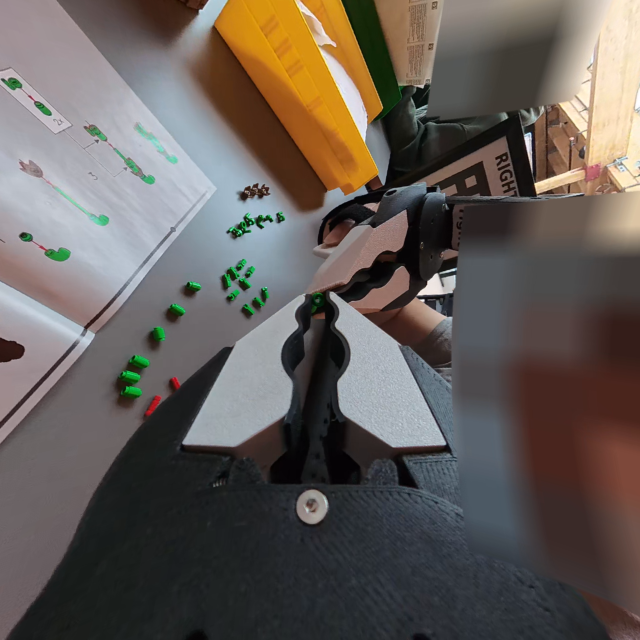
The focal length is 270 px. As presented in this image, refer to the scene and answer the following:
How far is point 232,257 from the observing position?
30.0cm

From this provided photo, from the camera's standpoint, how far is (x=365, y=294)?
185 mm

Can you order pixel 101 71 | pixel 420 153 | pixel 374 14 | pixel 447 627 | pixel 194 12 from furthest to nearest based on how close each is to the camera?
pixel 420 153 → pixel 374 14 → pixel 194 12 → pixel 101 71 → pixel 447 627

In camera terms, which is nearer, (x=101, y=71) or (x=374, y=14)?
(x=101, y=71)

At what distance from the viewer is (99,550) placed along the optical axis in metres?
0.05

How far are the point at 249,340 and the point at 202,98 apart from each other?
0.34 metres

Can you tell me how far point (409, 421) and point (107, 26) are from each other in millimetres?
377

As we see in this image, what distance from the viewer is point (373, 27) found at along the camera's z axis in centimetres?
57.2

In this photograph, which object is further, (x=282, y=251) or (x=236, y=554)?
(x=282, y=251)

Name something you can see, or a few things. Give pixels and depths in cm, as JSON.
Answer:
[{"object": "open instruction booklet", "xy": [86, 173], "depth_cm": 19.9}]

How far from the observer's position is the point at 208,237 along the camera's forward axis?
10.96 inches

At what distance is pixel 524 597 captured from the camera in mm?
40

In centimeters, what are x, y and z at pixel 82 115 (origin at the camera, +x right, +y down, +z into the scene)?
(-18.0, -15.5, 20.3)

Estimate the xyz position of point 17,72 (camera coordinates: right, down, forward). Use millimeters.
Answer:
(-199, -163, 176)

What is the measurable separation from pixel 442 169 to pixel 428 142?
14.41 inches

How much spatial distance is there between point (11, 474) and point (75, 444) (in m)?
0.03

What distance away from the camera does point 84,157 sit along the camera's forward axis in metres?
0.20

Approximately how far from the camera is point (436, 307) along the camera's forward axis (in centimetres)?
202.4
